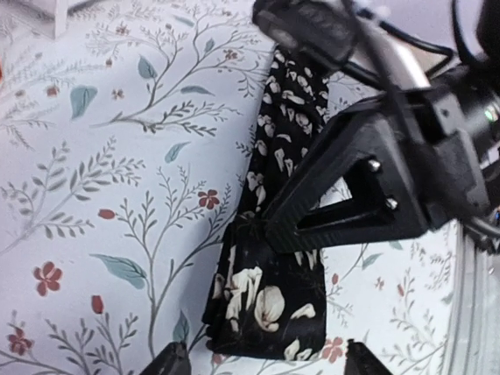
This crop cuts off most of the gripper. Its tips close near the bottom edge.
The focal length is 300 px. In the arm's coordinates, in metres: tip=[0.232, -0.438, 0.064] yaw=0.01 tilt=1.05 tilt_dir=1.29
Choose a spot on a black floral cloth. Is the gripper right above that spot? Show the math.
Black floral cloth: pixel (264, 311)
Going straight down, the gripper lands at: (226, 358)
Gap right in the image ≈ 0.012 m
Gap up in the image ≈ 0.022 m
Image right, in the arm's axes = (cos(yaw), sin(yaw)) = (cos(0.01), sin(0.01)) = (1.000, 0.010)
Image up, in the arm's axes = (-sin(yaw), cos(yaw)) = (-0.010, 1.000)
Move = gap right × image right + gap up × image up = 0.012 × (1.000, 0.010) + 0.022 × (-0.010, 1.000) = (0.012, 0.022) m
Goal = tip + move = (0.232, -0.438) + (0.012, 0.022) = (0.244, -0.416) m
Length of the move = √(0.012² + 0.022²) = 0.025 m
Lined up (within 0.02 m)? 0.025 ≥ 0.02, so no
